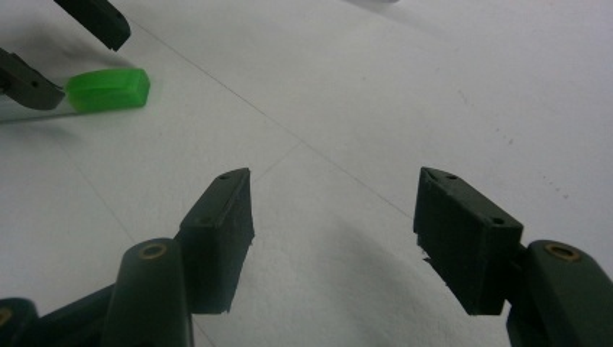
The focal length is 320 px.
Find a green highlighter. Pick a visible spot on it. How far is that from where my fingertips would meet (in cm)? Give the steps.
Where the fingertips would meet: at (330, 191), depth ~ 11.2 cm
Green highlighter: at (109, 90), depth ~ 18.0 cm
Ahead = object depth - fingertip depth = 18.0 - 11.2 = 6.8 cm
Right of the fingertips ~ -12.3 cm
Down from the fingertips ~ -5.4 cm
Distance = sqrt(ahead**2 + right**2 + down**2) = sqrt(6.8**2 + (-12.3)**2 + (-5.4)**2) = 15.1 cm
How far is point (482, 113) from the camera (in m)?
0.177
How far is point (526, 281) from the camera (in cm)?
6.5
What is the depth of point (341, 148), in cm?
16.7
